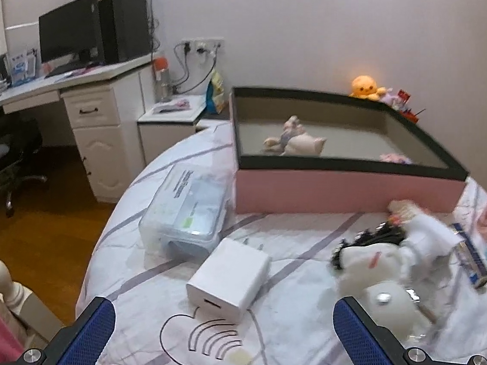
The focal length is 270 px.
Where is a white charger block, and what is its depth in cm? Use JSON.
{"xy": [228, 280], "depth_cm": 16.4}
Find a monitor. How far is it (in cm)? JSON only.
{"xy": [69, 33], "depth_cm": 107.0}
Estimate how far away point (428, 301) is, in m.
0.158
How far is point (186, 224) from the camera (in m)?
0.188
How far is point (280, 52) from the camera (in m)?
1.158
